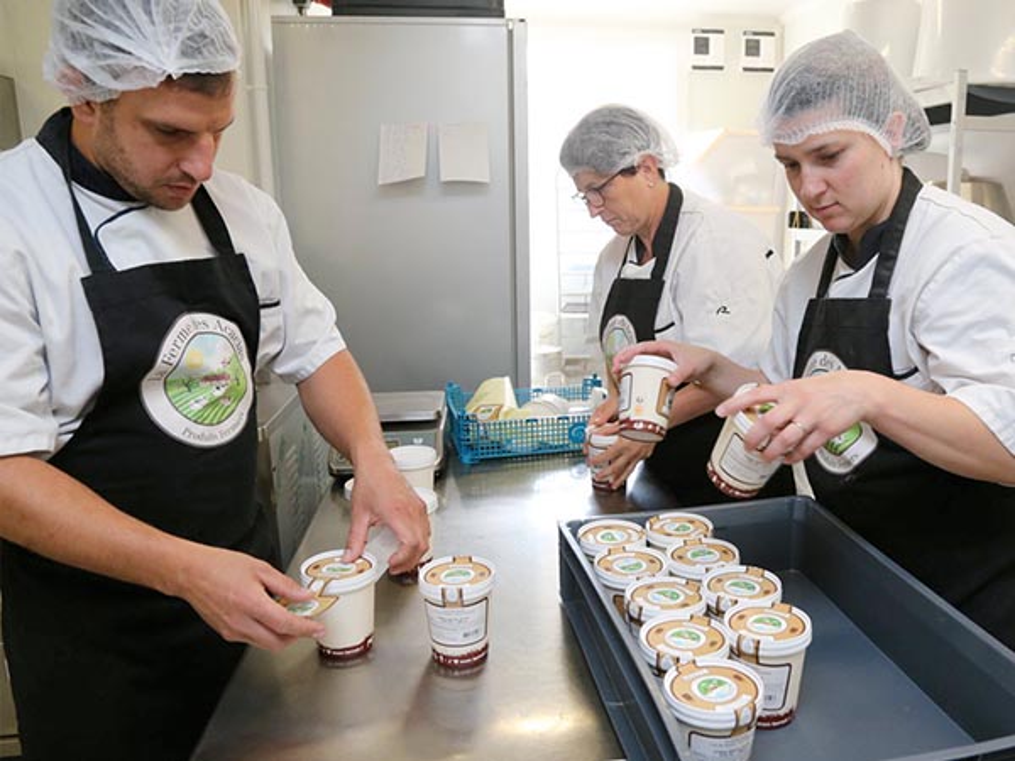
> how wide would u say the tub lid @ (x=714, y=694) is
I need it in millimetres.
Approximately 98 millimetres.
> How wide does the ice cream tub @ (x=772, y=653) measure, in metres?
I'd estimate 0.082 metres.
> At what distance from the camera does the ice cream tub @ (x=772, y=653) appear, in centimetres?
Depth: 102.5 centimetres.
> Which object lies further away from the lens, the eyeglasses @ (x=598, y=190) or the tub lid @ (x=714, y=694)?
The eyeglasses is the farther one.
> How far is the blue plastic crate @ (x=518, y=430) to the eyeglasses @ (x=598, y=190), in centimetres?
Around 45.9 centimetres, point to point.
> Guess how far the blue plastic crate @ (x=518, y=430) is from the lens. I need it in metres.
1.730 metres, roughly.
